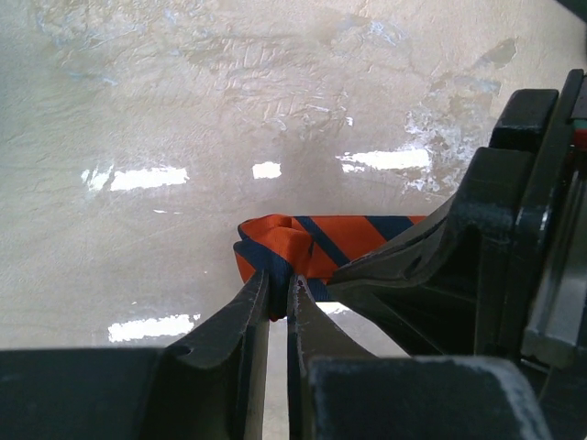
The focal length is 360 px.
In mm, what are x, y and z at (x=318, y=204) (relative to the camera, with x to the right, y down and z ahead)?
(11, -11, 209)

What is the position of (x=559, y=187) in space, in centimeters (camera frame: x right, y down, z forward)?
(5.0, -0.7, 6.8)

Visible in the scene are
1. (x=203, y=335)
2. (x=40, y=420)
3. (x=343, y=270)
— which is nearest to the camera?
(x=40, y=420)

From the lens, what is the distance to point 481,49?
8.71 inches

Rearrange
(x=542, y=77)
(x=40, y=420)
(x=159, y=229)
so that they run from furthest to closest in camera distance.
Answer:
(x=542, y=77) → (x=159, y=229) → (x=40, y=420)

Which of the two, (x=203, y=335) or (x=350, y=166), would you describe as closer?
(x=203, y=335)

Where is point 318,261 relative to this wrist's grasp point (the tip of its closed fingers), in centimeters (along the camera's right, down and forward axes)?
(1.9, -0.3, 5.2)

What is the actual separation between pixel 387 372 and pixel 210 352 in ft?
0.162

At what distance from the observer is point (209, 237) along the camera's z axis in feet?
0.656

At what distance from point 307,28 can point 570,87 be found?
155 millimetres

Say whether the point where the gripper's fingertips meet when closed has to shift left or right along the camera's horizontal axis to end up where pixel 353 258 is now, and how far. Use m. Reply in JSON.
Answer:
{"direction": "right", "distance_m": 0.039}

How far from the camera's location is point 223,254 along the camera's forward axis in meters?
0.201

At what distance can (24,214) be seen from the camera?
0.186m

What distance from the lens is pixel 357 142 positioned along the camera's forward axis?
0.211 m

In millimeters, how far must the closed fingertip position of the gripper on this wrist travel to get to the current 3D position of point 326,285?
57

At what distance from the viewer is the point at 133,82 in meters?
0.192

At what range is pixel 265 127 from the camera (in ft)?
0.666

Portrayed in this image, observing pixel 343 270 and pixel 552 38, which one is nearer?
pixel 343 270

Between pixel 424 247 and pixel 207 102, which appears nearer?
pixel 424 247

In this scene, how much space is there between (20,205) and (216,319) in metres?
0.157

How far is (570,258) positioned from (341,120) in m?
0.163

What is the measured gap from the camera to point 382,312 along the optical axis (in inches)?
6.09

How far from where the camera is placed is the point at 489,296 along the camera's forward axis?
0.270 feet

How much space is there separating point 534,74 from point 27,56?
0.296m

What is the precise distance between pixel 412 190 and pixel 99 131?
180mm

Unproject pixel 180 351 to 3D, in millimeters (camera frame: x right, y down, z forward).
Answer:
(-24, 26, 72)

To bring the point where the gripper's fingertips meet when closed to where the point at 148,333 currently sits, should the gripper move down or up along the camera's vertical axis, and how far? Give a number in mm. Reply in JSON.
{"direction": "down", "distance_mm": 37}
